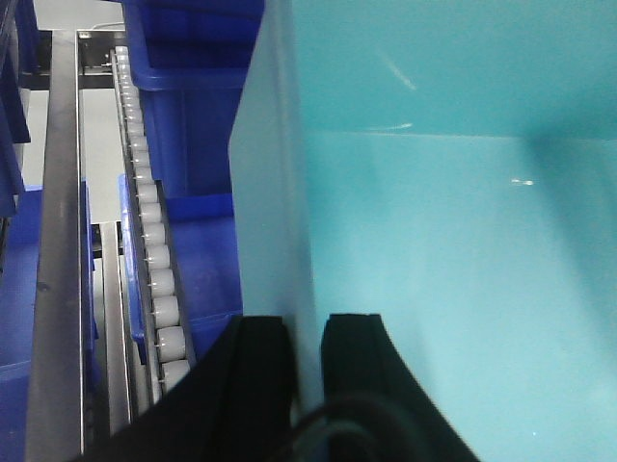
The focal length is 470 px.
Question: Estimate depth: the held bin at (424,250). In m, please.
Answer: Estimated at 0.226 m.

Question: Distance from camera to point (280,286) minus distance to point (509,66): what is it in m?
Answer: Something like -0.104 m.

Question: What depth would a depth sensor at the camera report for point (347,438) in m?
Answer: Estimated at 0.081 m.

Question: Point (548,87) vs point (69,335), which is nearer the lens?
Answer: Pretty sure it's point (548,87).

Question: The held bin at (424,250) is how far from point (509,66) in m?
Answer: I get 0.101 m.

